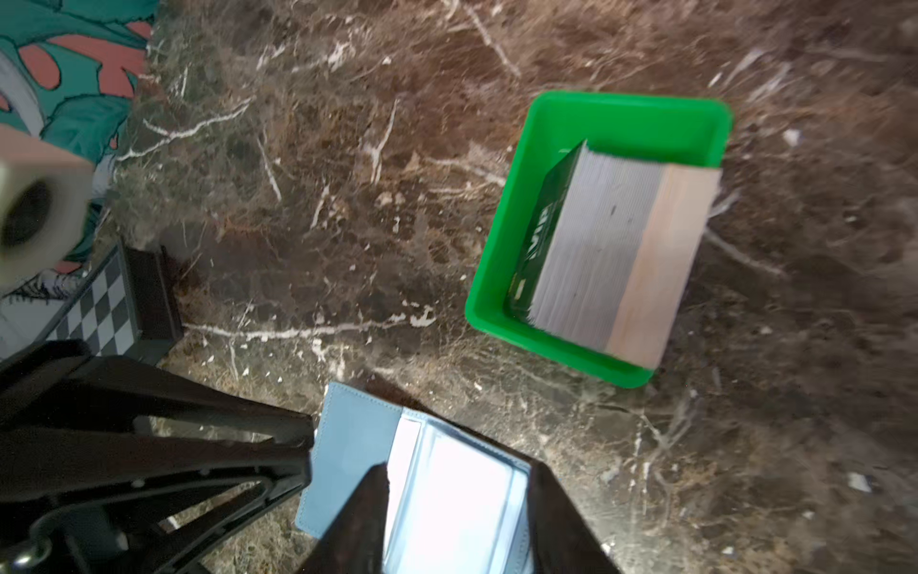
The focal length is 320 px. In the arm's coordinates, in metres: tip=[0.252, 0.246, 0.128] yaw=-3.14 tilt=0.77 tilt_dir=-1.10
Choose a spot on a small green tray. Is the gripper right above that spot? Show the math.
Small green tray: at (674, 130)
Going straight down, the gripper lands at: (528, 422)
Gap right in the picture ~ 0.087 m
Gap up in the picture ~ 0.141 m
Picture right, in the arm's axes = (cos(yaw), sin(yaw)) = (cos(-3.14), sin(-3.14)) = (-1.000, -0.002)
Picture up, in the arm's axes = (-sin(yaw), cos(yaw)) = (0.002, -1.000)
Move = gap right * picture right + gap up * picture up = 0.087 * (-1.000, -0.002) + 0.141 * (0.002, -1.000) = (-0.087, -0.141) m
Target = tip + move = (0.252, 0.246) + (-0.087, -0.141) = (0.165, 0.105) m
Distance to move = sqrt((-0.087)**2 + (-0.141)**2) = 0.166 m
Lined up (within 0.02 m)? 0.166 >= 0.02, so no
